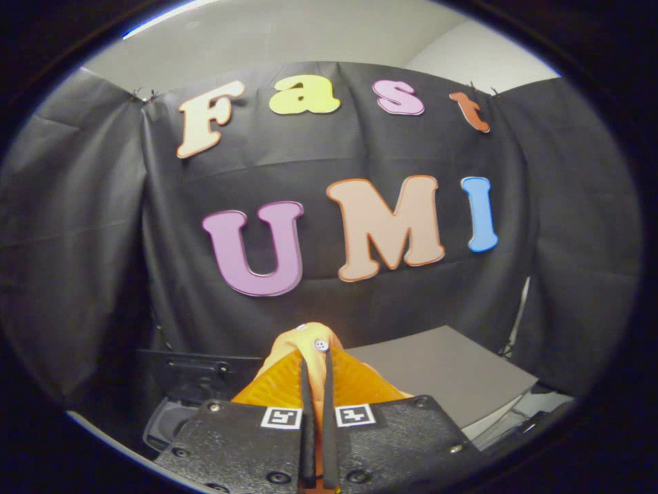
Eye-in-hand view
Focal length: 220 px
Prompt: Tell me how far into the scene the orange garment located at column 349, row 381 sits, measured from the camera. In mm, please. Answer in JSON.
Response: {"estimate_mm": 88}

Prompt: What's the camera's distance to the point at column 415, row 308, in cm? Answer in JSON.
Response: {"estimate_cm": 62.7}

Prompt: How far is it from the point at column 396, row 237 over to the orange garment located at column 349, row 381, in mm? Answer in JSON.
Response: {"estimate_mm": 535}

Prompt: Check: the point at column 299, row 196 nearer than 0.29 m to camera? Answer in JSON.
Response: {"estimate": false}

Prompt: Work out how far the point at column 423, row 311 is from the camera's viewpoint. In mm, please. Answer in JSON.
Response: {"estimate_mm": 631}

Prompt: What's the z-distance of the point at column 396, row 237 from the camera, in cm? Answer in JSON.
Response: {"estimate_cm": 58.5}

